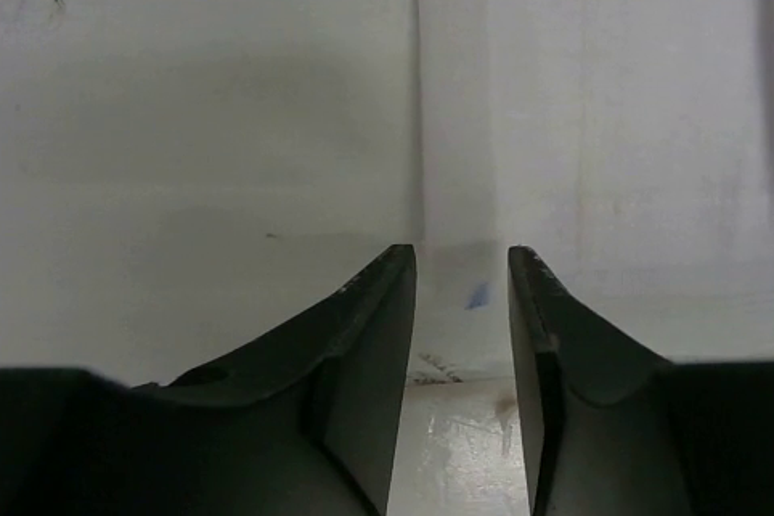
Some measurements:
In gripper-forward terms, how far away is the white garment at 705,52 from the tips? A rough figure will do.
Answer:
about 5 centimeters
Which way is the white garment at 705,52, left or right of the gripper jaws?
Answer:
right
